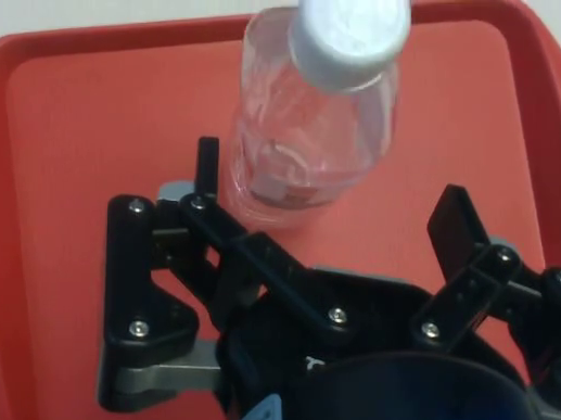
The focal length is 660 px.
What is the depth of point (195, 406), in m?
0.40
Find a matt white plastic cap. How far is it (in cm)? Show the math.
Position in the image: (349, 37)
Edges: (289, 46), (403, 46)
Span in pixels = 403 - 289 = 114 px
True span ≈ 3.6 cm
Depth = focal length × true span / span in pixels = 660 × 3.6 / 114 = 20.8 cm
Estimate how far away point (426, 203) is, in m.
0.42
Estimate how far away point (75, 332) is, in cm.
39.5
